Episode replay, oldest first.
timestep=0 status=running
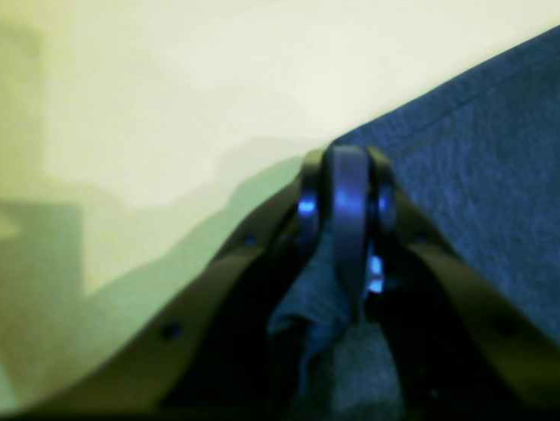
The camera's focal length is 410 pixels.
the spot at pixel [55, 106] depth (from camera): 11 cm
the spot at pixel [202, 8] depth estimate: 13 cm
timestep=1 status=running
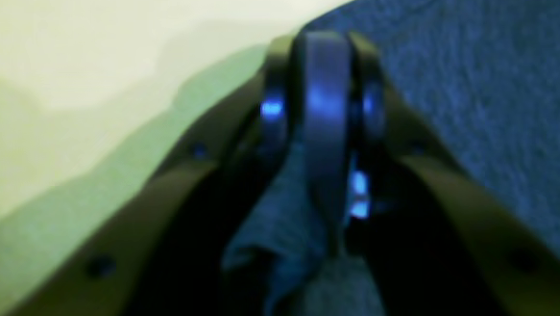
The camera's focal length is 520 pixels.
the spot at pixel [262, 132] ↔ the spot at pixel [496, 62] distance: 10 cm
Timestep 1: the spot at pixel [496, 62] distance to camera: 16 cm
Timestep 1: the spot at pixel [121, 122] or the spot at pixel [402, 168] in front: the spot at pixel [402, 168]
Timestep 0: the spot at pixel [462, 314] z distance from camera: 6 cm
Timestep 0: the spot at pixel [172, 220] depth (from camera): 12 cm
